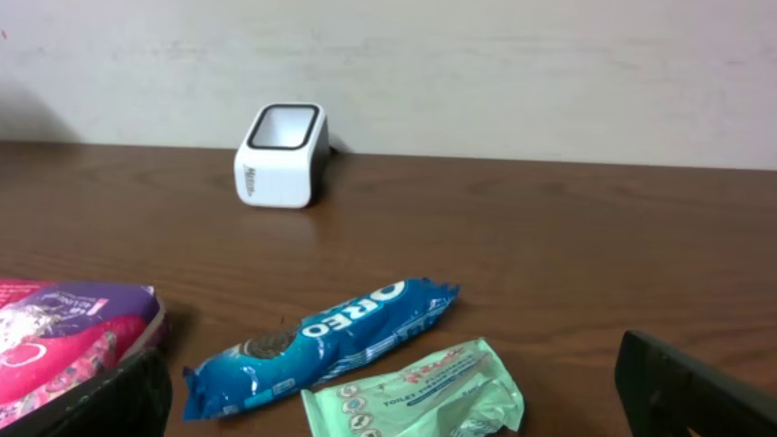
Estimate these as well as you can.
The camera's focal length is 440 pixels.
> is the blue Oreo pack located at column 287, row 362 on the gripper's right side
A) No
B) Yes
A) No
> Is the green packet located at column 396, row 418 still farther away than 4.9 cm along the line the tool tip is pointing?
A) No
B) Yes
B) Yes
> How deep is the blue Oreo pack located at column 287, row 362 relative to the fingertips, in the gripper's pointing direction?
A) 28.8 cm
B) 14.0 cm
B) 14.0 cm
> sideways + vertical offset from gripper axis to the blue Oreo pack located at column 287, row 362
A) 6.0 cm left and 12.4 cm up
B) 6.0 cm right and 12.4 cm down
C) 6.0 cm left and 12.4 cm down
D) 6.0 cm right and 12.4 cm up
C) 6.0 cm left and 12.4 cm down
